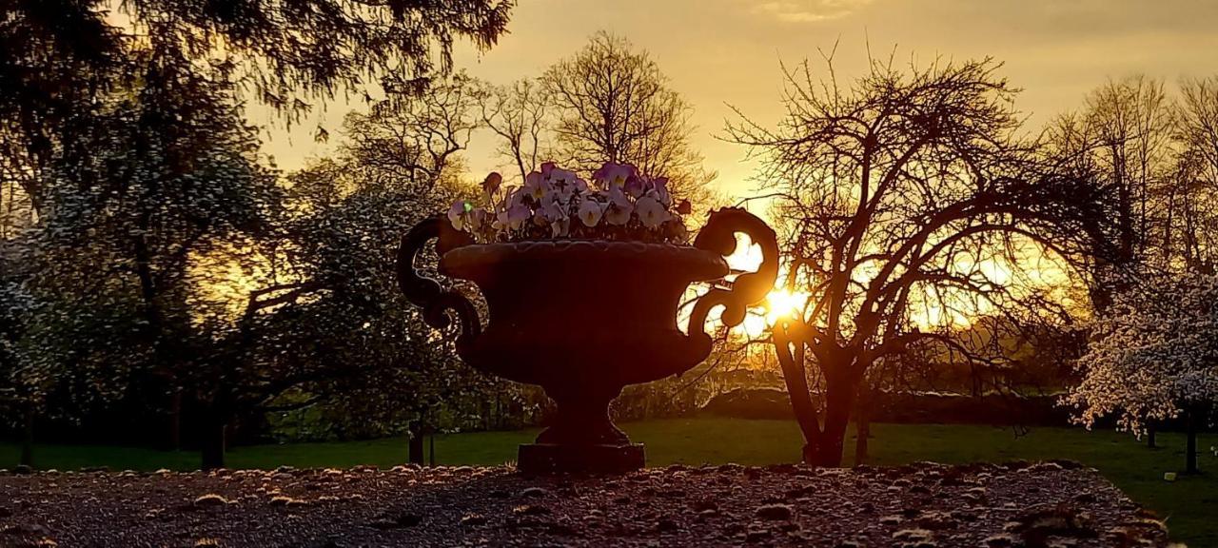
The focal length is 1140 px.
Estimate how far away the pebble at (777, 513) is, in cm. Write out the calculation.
Opposite edges: (755, 512), (793, 512)
Real size ≈ 14.5 cm
Size in pixels = 793 − 755 = 38 px
Distance from the camera = focal length × real size ÷ size in pixels = 1140 × 14.5 ÷ 38 = 435.0 cm
